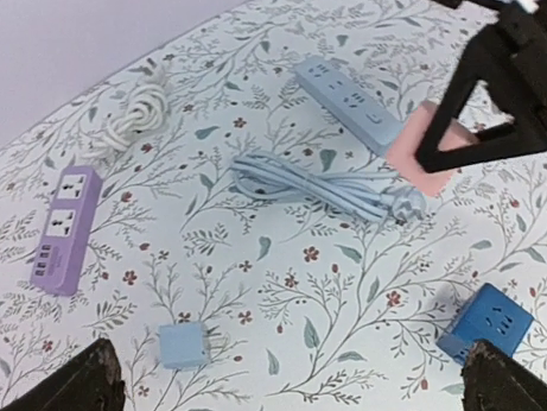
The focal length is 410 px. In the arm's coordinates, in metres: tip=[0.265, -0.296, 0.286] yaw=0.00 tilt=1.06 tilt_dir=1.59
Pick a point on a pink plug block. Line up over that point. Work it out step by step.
Pink plug block: pixel (401, 156)
Spot straight below the gripper: (301, 404)
Gap right in the picture: about 0.062 m
Gap up in the picture: about 0.128 m
Picture right, in the arm's axes = (cos(yaw), sin(yaw)) = (cos(0.00), sin(0.00)) = (1.000, 0.000)
Picture up, in the arm's axes = (-sin(yaw), cos(yaw)) = (0.000, 1.000)
Move = gap right * picture right + gap up * picture up = 0.062 * (1.000, 0.000) + 0.128 * (0.000, 1.000) = (0.062, 0.128) m
New position = tip + move = (0.265, -0.296) + (0.062, 0.128) = (0.327, -0.168) m
Distance to move = sqrt(0.062^2 + 0.128^2) = 0.142 m
Lined up before moving (within 0.02 m)? 0.142 >= 0.02, so no
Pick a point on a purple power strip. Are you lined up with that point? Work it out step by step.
Purple power strip: pixel (61, 253)
Spot straight below the gripper: (301, 404)
Gap right in the picture: about -0.263 m
Gap up in the picture: about 0.134 m
Picture right, in the arm's axes = (cos(yaw), sin(yaw)) = (cos(0.00), sin(0.00)) = (1.000, 0.000)
Picture up, in the arm's axes = (-sin(yaw), cos(yaw)) = (0.000, 1.000)
Move = gap right * picture right + gap up * picture up = -0.263 * (1.000, 0.000) + 0.134 * (0.000, 1.000) = (-0.263, 0.134) m
New position = tip + move = (0.265, -0.296) + (-0.263, 0.134) = (0.002, -0.162) m
Distance to move = sqrt((-0.263)^2 + 0.134^2) = 0.295 m
Lined up (within 0.02 m)? 0.295 >= 0.02, so no
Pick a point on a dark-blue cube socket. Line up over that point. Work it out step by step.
Dark-blue cube socket: pixel (490, 316)
Spot straight below the gripper: (301, 404)
Gap right in the picture: about 0.163 m
Gap up in the picture: about 0.059 m
Picture right, in the arm's axes = (cos(yaw), sin(yaw)) = (cos(0.00), sin(0.00)) = (1.000, 0.000)
Picture up, in the arm's axes = (-sin(yaw), cos(yaw)) = (0.000, 1.000)
Move = gap right * picture right + gap up * picture up = 0.163 * (1.000, 0.000) + 0.059 * (0.000, 1.000) = (0.163, 0.059) m
New position = tip + move = (0.265, -0.296) + (0.163, 0.059) = (0.428, -0.237) m
Distance to move = sqrt(0.163^2 + 0.059^2) = 0.173 m
Lined up before moving (within 0.02 m)? 0.173 >= 0.02, so no
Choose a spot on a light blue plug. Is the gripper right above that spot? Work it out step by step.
Light blue plug: pixel (363, 117)
Spot straight below the gripper: (301, 404)
Gap right in the picture: about 0.076 m
Gap up in the picture: about 0.311 m
Picture right, in the arm's axes = (cos(yaw), sin(yaw)) = (cos(0.00), sin(0.00)) = (1.000, 0.000)
Picture up, in the arm's axes = (-sin(yaw), cos(yaw)) = (0.000, 1.000)
Move = gap right * picture right + gap up * picture up = 0.076 * (1.000, 0.000) + 0.311 * (0.000, 1.000) = (0.076, 0.311) m
New position = tip + move = (0.265, -0.296) + (0.076, 0.311) = (0.341, 0.015) m
Distance to move = sqrt(0.076^2 + 0.311^2) = 0.320 m
Lined up (within 0.02 m)? 0.320 >= 0.02, so no
